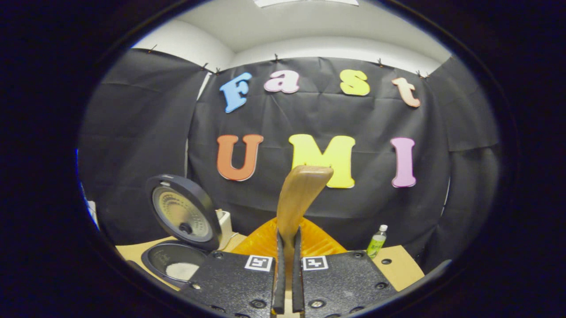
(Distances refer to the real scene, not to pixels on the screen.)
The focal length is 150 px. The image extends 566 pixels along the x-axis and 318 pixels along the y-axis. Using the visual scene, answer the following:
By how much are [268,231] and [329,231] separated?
69.4cm

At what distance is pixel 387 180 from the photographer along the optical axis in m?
0.600

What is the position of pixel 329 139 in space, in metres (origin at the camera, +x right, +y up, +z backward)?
(0.236, 0.137, -0.720)

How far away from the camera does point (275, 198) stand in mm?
736

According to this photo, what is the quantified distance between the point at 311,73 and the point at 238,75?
0.577 meters

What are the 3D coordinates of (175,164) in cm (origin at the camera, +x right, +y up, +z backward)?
(-75.4, -2.0, -76.5)

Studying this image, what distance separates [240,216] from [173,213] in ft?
1.833

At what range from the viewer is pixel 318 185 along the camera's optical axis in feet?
0.279

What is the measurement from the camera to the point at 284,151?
76.0 centimetres

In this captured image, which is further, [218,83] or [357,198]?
[218,83]

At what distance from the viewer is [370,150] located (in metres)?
0.654

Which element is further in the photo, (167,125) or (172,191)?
(167,125)

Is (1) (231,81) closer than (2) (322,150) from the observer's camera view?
No

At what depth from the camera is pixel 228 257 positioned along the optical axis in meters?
0.061

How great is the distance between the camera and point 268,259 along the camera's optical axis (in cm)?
6.3

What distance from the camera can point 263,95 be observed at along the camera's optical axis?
2.700 ft

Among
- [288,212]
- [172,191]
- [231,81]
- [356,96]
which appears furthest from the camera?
[231,81]

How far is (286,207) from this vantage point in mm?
92

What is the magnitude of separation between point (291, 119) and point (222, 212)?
0.700m

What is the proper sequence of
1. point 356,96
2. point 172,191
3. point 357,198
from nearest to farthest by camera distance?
point 172,191 → point 357,198 → point 356,96

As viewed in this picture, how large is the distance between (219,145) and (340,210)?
0.838 m

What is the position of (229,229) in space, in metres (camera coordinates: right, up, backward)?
(-0.289, -0.401, -0.623)

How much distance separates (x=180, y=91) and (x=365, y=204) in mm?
1491
